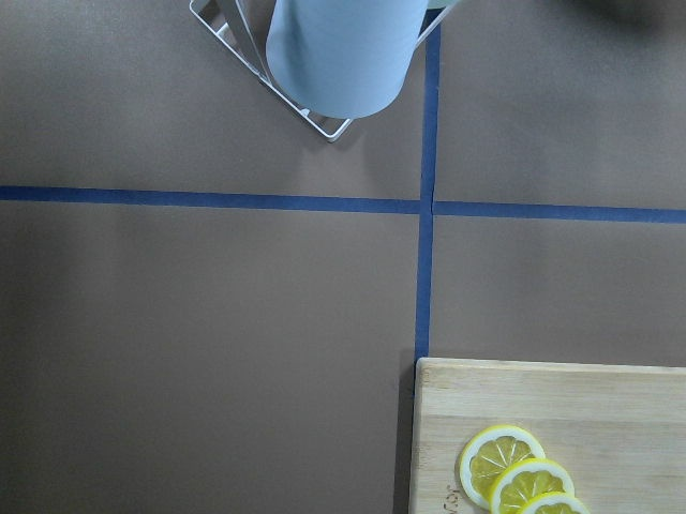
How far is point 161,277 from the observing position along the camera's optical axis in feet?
1.144

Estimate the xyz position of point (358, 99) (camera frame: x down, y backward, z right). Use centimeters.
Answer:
(-7.8, -24.3, 0.7)

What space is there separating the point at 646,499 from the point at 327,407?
23.0 cm

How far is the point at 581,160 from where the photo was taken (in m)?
0.351

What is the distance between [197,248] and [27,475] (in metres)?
0.201

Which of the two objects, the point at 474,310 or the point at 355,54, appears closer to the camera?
the point at 355,54

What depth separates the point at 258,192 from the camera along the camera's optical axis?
0.349 meters

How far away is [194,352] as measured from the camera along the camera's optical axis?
0.350 meters

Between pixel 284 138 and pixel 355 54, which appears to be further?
pixel 284 138

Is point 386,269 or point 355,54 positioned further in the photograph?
point 386,269

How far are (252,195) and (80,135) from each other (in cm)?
12.6

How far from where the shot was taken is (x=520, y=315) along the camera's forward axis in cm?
35.3

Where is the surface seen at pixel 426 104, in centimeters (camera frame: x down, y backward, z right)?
(-10.9, -34.9, 5.8)

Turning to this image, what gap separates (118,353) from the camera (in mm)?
349

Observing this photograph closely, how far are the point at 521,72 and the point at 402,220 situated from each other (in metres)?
0.133

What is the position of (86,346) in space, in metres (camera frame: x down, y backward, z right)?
(0.061, -0.349, -0.180)

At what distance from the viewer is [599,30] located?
0.350 m

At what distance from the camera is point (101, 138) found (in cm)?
34.6

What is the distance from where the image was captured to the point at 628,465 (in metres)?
0.342

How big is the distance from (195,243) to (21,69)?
0.171 metres

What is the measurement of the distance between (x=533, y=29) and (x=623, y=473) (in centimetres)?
31.5
